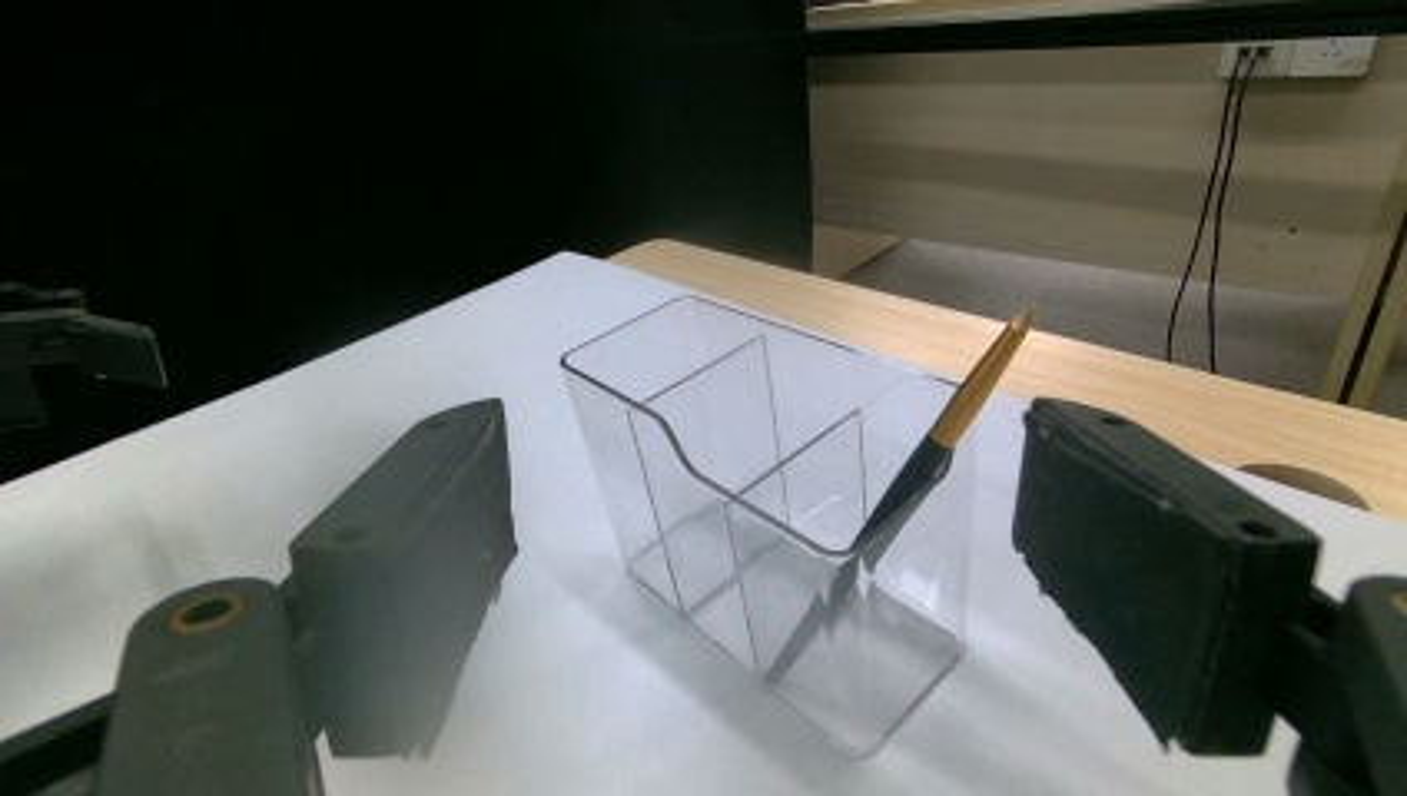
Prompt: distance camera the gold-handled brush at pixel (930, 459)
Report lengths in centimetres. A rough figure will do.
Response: 18 cm.

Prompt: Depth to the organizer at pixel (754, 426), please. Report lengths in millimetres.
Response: 266 mm.

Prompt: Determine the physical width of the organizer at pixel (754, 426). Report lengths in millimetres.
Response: 150 mm.

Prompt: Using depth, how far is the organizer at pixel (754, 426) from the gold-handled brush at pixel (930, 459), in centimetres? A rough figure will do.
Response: 9 cm.

